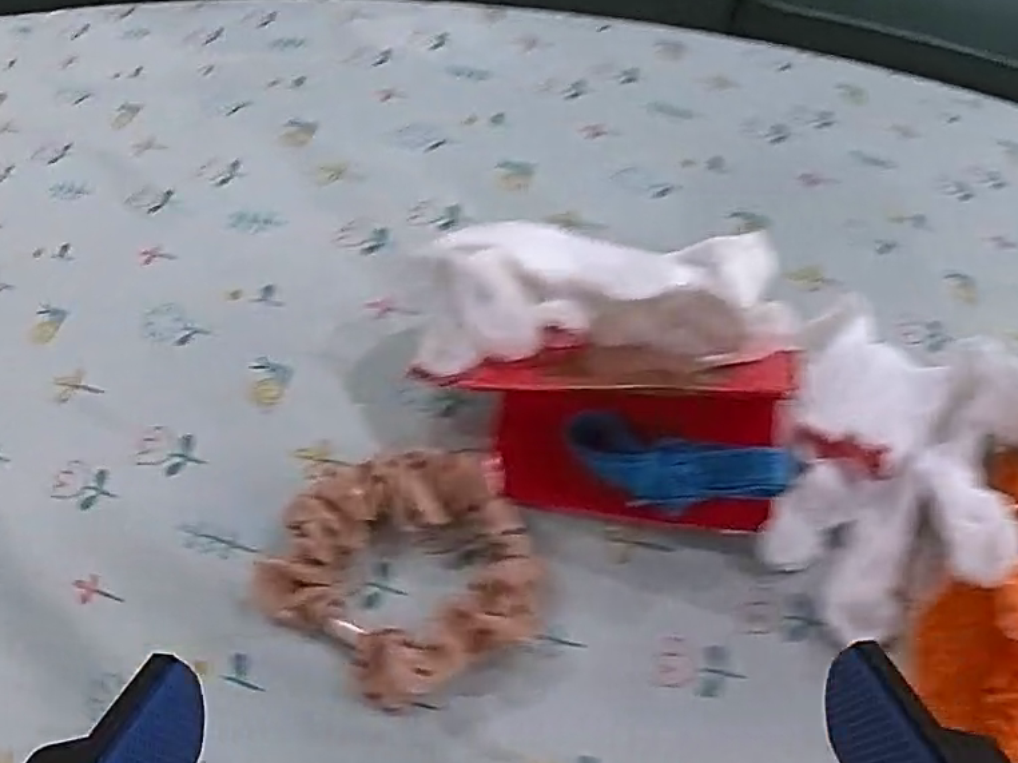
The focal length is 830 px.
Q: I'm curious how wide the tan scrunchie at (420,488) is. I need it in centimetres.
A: It's about 7 cm across.
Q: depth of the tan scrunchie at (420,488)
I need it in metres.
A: 0.23 m or so.
